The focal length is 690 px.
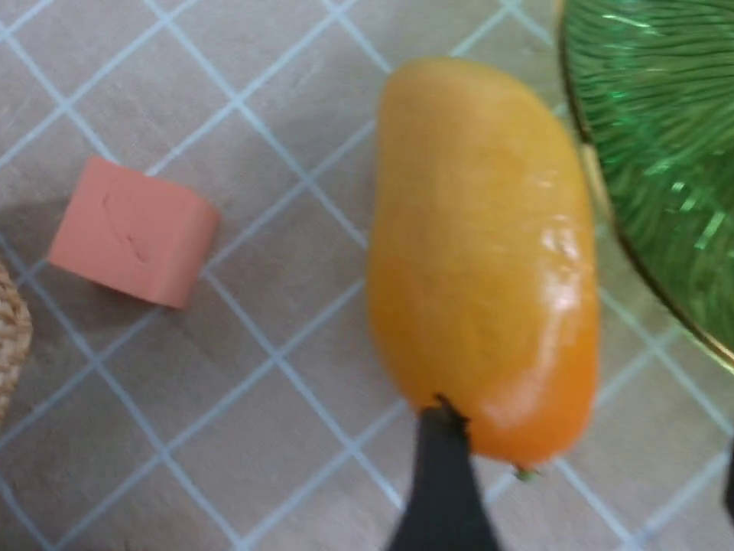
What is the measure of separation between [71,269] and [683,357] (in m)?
0.198

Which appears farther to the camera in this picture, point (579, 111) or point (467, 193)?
point (579, 111)

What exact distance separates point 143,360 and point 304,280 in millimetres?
63

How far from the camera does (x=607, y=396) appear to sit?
0.232 m

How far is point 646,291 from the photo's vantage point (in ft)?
0.781

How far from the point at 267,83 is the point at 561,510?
0.585ft

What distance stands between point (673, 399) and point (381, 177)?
121 mm

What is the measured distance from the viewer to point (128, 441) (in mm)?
233

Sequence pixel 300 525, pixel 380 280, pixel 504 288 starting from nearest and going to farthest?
pixel 504 288, pixel 380 280, pixel 300 525

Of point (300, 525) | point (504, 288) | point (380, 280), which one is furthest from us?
point (300, 525)

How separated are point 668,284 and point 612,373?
0.145 feet

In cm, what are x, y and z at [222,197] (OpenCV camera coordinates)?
(-5.2, -2.8, 24.6)

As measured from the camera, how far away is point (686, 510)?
226 millimetres

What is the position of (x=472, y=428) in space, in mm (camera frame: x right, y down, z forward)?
(26, 38, 174)

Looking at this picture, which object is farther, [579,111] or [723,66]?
[723,66]

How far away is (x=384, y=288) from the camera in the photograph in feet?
0.625

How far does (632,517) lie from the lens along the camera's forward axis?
22.6 cm

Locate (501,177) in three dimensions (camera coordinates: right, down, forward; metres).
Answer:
(0.035, -0.025, 0.181)

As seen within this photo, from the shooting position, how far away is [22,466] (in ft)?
0.761

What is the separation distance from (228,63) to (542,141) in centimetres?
12.6

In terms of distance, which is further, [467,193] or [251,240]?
[251,240]

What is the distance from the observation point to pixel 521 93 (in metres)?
0.194

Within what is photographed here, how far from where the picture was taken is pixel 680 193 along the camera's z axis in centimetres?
23.6
